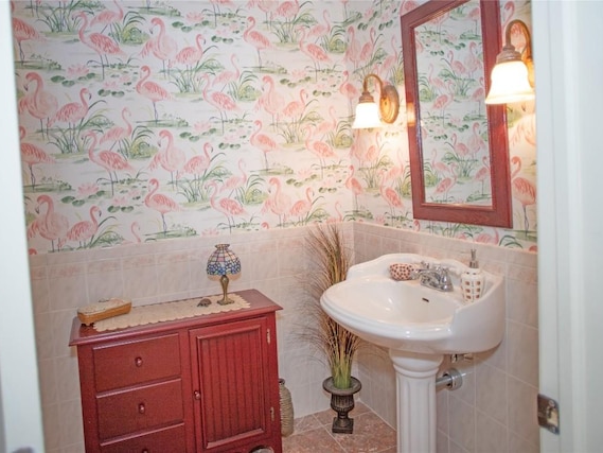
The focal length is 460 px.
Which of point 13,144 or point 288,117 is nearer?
point 13,144

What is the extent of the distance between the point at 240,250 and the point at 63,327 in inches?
38.5

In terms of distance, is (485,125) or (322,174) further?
(322,174)

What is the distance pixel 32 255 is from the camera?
7.20ft

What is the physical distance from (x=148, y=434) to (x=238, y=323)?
632 mm

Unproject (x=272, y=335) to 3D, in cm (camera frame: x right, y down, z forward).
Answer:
(-14, 55, 230)

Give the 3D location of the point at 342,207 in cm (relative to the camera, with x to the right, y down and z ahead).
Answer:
(26, -12, 290)

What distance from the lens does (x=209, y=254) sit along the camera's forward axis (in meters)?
2.55

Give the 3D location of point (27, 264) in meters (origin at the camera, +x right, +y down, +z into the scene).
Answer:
(-0.34, 0.05, 0.57)

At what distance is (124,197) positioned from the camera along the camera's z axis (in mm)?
2365

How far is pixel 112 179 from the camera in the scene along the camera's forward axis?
2343 millimetres

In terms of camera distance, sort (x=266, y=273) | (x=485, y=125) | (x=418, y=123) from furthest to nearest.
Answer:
(x=266, y=273) → (x=418, y=123) → (x=485, y=125)

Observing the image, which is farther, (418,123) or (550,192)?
(418,123)

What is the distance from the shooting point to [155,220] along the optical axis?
7.99 feet

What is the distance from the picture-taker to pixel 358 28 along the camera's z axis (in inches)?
106

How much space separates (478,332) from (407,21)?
59.5 inches

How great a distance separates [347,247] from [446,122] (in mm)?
1059

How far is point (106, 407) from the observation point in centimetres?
201

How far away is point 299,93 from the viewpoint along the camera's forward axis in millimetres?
2717

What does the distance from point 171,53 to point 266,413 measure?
1923mm

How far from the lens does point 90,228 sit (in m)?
2.31

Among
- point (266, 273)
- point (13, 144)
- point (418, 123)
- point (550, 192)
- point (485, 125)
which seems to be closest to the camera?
point (13, 144)

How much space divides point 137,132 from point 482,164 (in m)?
1.68
